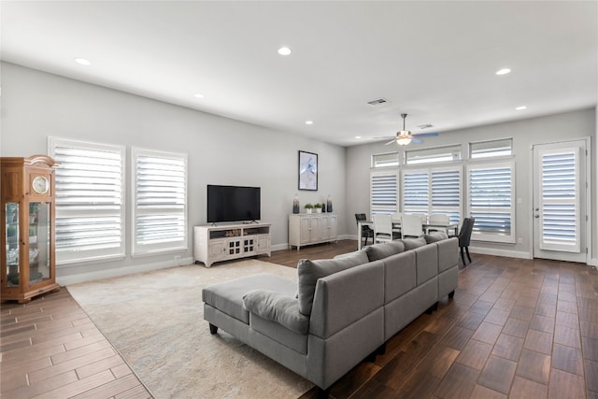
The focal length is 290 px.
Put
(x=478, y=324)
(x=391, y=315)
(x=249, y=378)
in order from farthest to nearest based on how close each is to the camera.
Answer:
(x=478, y=324)
(x=391, y=315)
(x=249, y=378)

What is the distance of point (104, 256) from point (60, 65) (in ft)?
8.86

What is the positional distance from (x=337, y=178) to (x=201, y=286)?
5.80m

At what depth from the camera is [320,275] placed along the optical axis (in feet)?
6.24

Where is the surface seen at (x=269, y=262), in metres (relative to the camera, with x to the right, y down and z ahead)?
(-0.58, 1.24, 5.69)

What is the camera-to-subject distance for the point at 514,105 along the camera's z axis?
5.10 m

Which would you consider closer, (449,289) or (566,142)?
(449,289)

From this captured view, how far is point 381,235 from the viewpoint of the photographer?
20.3ft

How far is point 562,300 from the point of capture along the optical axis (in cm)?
349

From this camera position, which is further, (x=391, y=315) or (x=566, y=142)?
(x=566, y=142)

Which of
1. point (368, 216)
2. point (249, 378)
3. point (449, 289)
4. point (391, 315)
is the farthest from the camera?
point (368, 216)

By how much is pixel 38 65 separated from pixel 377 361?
205 inches

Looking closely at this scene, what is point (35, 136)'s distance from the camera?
12.7 feet

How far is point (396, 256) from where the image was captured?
250 cm

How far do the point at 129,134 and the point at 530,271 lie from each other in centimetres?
712

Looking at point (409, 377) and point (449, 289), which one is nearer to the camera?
point (409, 377)

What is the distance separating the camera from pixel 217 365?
2.13 metres

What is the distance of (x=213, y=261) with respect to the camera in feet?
17.3

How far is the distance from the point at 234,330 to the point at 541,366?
2.33 metres

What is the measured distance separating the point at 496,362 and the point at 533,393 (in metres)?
0.36

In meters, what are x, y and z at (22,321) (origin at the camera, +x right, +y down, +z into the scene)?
(-2.78, 1.23, 2.90)

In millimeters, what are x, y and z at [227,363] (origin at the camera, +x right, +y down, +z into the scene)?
(-538, 1231, 2164)

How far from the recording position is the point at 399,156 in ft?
26.1
